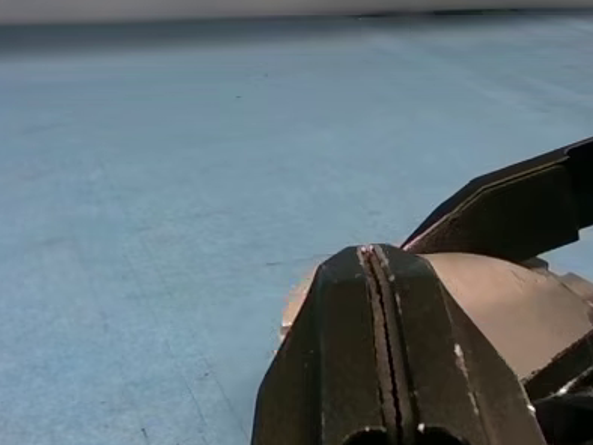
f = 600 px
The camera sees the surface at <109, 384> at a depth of 0.176 meters.
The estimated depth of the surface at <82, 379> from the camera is 0.177 meters.
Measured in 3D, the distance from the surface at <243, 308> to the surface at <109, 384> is 0.050 meters.
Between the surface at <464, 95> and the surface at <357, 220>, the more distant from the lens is the surface at <464, 95>.
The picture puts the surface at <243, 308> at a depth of 0.206 meters.
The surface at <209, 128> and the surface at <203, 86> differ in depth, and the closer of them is the surface at <209, 128>.
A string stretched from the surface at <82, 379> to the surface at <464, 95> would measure 0.326 meters.
